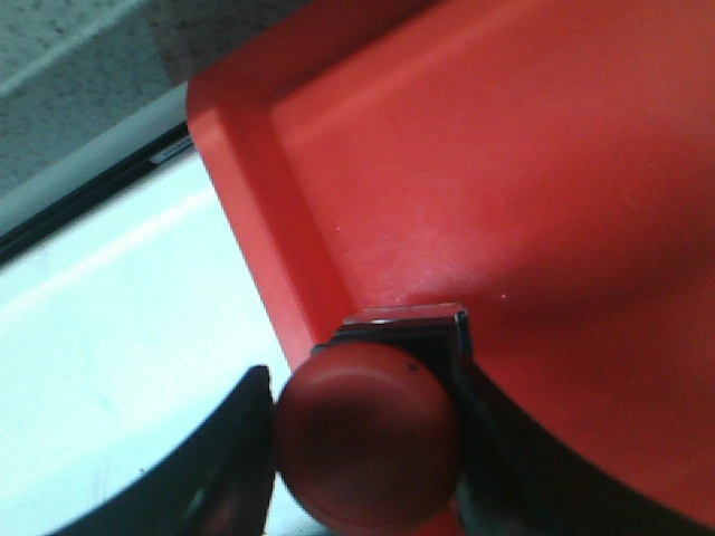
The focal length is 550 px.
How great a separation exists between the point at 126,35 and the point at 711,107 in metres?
0.192

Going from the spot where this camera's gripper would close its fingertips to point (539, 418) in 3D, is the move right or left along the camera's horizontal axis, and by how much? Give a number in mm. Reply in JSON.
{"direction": "right", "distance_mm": 63}

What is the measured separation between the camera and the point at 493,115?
8.40 inches

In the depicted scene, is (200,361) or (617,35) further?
(200,361)

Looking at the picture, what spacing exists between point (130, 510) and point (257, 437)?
0.027m

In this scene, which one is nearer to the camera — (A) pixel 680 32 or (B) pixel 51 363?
(A) pixel 680 32

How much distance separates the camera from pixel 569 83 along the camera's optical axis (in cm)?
20.7

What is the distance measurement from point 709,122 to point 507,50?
2.96 inches

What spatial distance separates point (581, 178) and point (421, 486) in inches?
5.88

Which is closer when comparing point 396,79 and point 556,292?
point 556,292

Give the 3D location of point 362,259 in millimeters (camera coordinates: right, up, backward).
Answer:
(3, -2, -221)

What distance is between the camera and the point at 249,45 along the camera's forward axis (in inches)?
7.74

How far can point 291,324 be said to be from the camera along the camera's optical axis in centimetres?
19.5

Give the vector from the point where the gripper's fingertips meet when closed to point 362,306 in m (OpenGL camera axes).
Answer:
(0.000, 0.012, -0.101)

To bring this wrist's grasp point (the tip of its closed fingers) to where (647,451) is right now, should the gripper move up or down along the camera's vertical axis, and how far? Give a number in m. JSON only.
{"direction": "down", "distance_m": 0.034}

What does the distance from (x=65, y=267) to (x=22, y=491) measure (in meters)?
0.105

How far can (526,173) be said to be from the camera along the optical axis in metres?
0.208

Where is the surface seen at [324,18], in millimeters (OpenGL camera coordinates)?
(-11, 85, -200)

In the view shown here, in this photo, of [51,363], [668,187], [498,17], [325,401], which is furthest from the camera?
[51,363]

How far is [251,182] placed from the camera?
0.685ft

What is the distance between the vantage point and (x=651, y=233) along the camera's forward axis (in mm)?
193

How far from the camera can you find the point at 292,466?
93 millimetres

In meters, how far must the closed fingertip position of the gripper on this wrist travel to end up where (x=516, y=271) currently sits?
0.108

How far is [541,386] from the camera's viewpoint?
0.651 ft

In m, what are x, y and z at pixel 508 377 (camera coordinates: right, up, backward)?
(0.057, -0.045, -0.202)

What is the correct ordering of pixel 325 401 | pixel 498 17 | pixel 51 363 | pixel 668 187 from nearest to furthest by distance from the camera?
pixel 325 401
pixel 668 187
pixel 498 17
pixel 51 363

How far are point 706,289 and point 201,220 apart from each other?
0.198 metres
